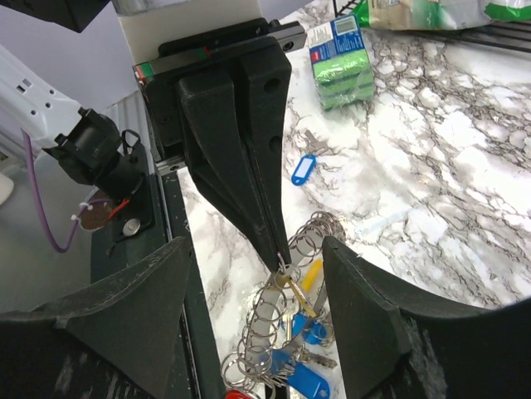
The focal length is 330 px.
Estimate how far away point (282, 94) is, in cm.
14.8
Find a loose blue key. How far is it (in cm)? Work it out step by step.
Position in the image: (304, 167)
Endpoints: (296, 185), (311, 154)
Apparent span = √((311 − 296)² + (185 − 154)²) = 34 px
True span ≈ 4.8 cm
Depth = focal length × true span / apparent span = 330 × 4.8 / 34 = 46.6 cm
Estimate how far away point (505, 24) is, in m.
0.432
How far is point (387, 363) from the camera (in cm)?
6.8
